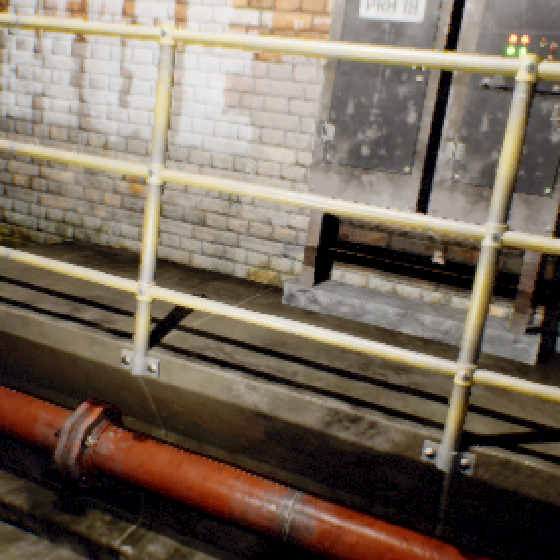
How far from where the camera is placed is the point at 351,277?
365 cm

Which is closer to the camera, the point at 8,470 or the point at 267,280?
the point at 8,470

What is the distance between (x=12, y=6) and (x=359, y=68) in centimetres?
257

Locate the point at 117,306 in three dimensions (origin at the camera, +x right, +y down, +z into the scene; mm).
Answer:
(-787, 126, 3070)

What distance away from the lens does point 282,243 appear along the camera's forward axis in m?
3.78

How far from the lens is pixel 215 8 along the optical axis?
3644 mm

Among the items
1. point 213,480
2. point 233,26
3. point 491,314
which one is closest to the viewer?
point 213,480

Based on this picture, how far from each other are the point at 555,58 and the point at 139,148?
8.19ft

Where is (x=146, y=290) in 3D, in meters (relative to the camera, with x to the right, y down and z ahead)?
(-0.52, 0.04, 2.48)

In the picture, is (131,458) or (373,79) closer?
(131,458)

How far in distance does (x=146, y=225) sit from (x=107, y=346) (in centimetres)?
57

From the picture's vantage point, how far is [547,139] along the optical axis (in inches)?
111

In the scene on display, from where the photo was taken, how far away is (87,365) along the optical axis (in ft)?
9.06

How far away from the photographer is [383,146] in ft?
10.2

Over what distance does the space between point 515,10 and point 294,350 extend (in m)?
1.80

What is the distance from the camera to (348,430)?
2.29m

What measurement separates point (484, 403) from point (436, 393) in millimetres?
186

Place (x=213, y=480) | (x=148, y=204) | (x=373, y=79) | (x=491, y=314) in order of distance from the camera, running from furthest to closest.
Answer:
(x=491, y=314), (x=373, y=79), (x=213, y=480), (x=148, y=204)

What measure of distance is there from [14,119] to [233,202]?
1775 mm

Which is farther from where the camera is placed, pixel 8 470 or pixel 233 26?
pixel 233 26

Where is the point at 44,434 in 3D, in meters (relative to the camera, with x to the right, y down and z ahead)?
(-1.06, 0.69, 2.88)

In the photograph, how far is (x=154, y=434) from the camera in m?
2.93

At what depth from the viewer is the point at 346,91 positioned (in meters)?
3.14
